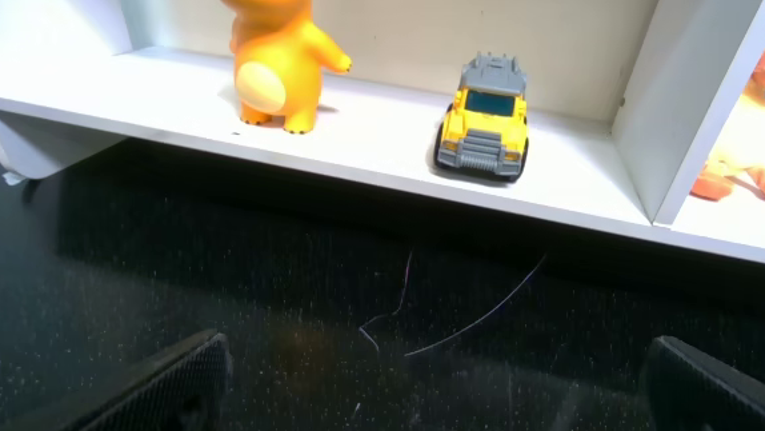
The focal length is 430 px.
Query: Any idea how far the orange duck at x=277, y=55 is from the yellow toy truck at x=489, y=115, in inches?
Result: 6.1 inches
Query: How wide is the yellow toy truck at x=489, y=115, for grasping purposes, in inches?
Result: 2.1 inches
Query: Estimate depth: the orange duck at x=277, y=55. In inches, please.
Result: 12.0 inches
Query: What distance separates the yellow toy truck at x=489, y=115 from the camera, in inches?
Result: 11.3 inches
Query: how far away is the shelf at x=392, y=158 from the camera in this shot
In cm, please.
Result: 32.4 centimetres
